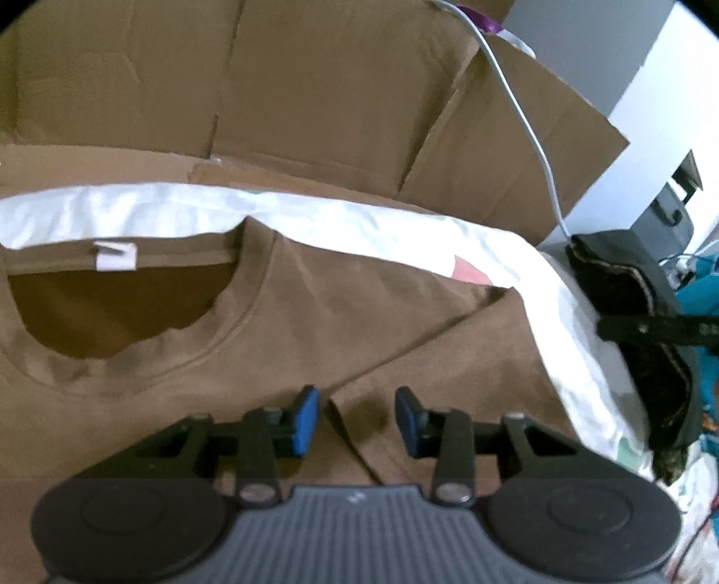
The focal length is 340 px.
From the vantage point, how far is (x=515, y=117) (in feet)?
0.86

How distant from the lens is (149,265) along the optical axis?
0.534ft

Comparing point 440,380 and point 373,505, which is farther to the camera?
point 440,380

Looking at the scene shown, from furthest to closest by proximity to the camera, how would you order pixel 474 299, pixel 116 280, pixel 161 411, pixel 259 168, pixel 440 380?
1. pixel 259 168
2. pixel 474 299
3. pixel 440 380
4. pixel 116 280
5. pixel 161 411

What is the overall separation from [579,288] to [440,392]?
0.30 meters

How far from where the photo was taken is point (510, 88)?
237 mm

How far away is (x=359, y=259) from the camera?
227 mm

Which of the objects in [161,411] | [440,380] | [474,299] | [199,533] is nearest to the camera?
[199,533]

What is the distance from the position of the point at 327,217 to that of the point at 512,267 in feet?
0.63

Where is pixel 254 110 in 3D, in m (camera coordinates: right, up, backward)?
(-0.098, 0.192, -0.263)

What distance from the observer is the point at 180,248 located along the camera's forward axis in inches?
7.09

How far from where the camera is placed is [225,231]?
8.16 inches

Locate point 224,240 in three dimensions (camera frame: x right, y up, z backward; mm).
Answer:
(-85, 46, -196)

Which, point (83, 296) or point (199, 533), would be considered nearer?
point (199, 533)

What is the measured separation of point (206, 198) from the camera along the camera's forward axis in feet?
0.74

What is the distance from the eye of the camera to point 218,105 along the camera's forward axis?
25.3cm

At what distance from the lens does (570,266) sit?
39.7 centimetres

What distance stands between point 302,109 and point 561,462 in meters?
0.32

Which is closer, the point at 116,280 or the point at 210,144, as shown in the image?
the point at 116,280

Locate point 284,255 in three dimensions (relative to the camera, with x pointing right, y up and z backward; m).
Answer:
(-0.045, 0.035, -0.198)

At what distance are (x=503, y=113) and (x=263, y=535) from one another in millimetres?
355

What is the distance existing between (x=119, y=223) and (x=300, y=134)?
0.627ft

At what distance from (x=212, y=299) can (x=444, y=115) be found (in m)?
0.27
